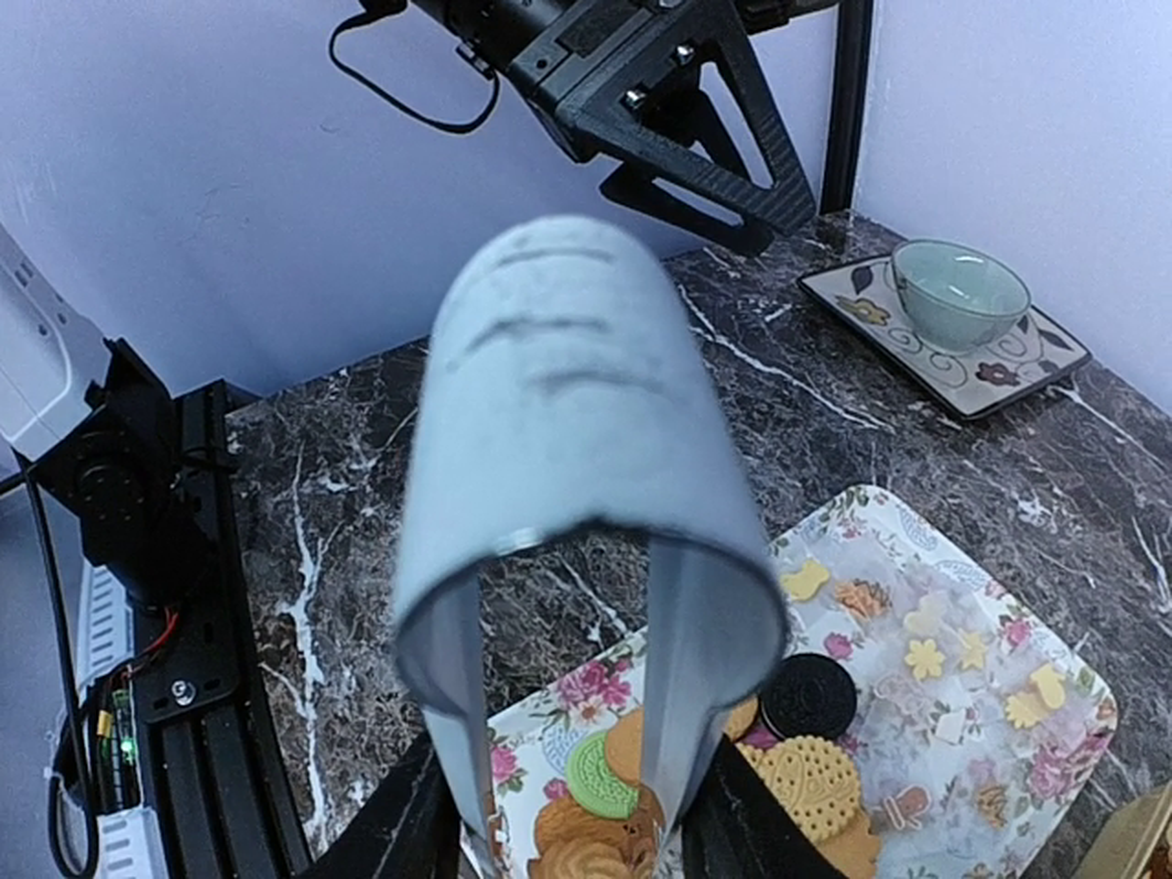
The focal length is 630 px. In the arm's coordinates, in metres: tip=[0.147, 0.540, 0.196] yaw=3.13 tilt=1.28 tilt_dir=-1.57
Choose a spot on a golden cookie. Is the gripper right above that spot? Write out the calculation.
Golden cookie: pixel (812, 777)
Spot straight below the gripper: (571, 759)
Error right in the picture: about 0.092 m
Error up in the picture: about 0.035 m, after correcting for the viewing angle (in raw pixels, the point is below the landing spot)
Picture right, in the arm's axes = (cos(yaw), sin(yaw)) = (cos(3.13), sin(3.13)) = (-1.000, 0.012)
Picture up, in the arm's axes = (-sin(yaw), cos(yaw)) = (-0.012, -1.000)
Move = error right * picture right + error up * picture up = 0.092 * (-1.000, 0.012) + 0.035 * (-0.012, -1.000) = (-0.092, -0.034) m
Target = tip + move = (0.147, 0.540) + (-0.092, -0.034) = (0.055, 0.506) m
Distance to move = sqrt((-0.092)^2 + (-0.034)^2) = 0.098 m
Lined up (within 0.02 m)? 0.098 >= 0.02, so no
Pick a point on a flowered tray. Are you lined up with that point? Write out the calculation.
Flowered tray: pixel (975, 760)
Spot straight below the gripper: (571, 759)
Error right in the picture: about 0.184 m
Error up in the picture: about 0.032 m
Picture right, in the arm's axes = (cos(yaw), sin(yaw)) = (cos(3.13), sin(3.13)) = (-1.000, 0.012)
Picture up, in the arm's axes = (-sin(yaw), cos(yaw)) = (-0.012, -1.000)
Move = error right * picture right + error up * picture up = 0.184 * (-1.000, 0.012) + 0.032 * (-0.012, -1.000) = (-0.184, -0.030) m
Target = tip + move = (0.147, 0.540) + (-0.184, -0.030) = (-0.037, 0.510) m
Distance to move = sqrt((-0.184)^2 + (-0.030)^2) = 0.186 m
Lined up (within 0.02 m)? 0.186 >= 0.02, so no
